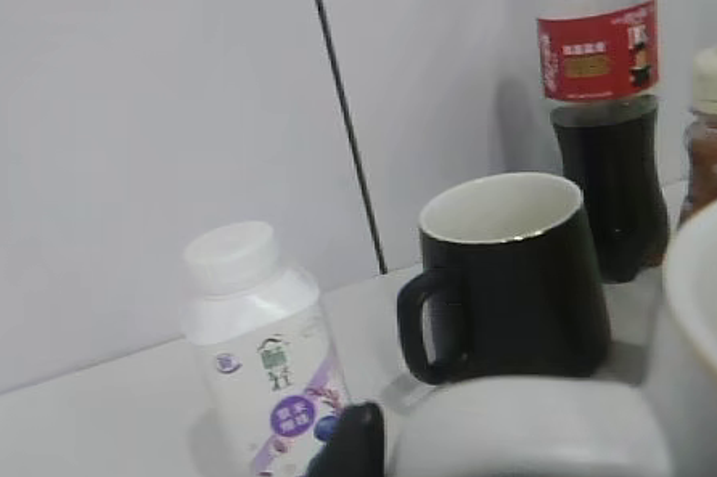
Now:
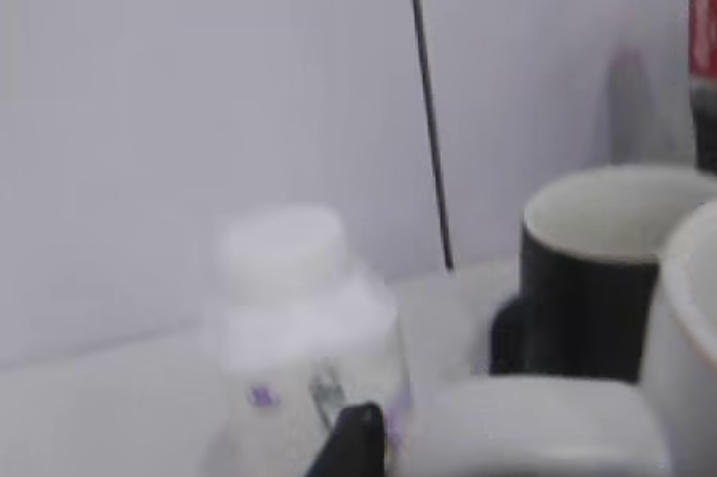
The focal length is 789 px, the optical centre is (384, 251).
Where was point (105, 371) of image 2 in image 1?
[98, 384]
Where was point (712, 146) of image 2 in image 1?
[570, 150]
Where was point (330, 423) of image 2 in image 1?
[277, 378]
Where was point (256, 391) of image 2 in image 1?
[221, 359]
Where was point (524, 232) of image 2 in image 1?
[421, 229]
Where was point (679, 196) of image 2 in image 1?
[538, 191]
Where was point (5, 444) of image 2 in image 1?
[21, 448]
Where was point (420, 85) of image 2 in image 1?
[340, 122]
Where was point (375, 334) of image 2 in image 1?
[304, 310]
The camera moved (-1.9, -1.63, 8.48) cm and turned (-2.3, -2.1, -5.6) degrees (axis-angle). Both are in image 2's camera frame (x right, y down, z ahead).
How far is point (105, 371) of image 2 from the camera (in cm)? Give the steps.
In image 1: (98, 384)
Lens distortion: small
With the camera's turn undone = (98, 384) rotated by (2.3, 2.1, 5.6) degrees = (122, 324)
Disparity in y = 324 - 371 = -47 px
Pixels from centre = 324 - 251 = 73 px
Depth = (focal length · move down - pixels from centre · move ahead) / disparity = (789 · (-1.63) - 73 · 8.48) / (-47) = (-1286.07 - 619.04) / (-47) = -1905.11 / (-47) = 40.5 cm
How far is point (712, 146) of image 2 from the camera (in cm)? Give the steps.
In image 1: (570, 150)
Lens distortion: small
With the camera's turn undone = (570, 150) rotated by (2.3, 2.1, 5.6) degrees = (613, 137)
Disparity in x = 613 - 712 = -99 px
Pixels from centre = 613 - 384 = 229 px
Depth = (focal length · move right - pixels from centre · move ahead) / disparity = (789 · (-1.9) - 229 · 8.48) / (-99) = (-1499.1 - 1941.92) / (-99) = -3441.02 / (-99) = 34.8 cm
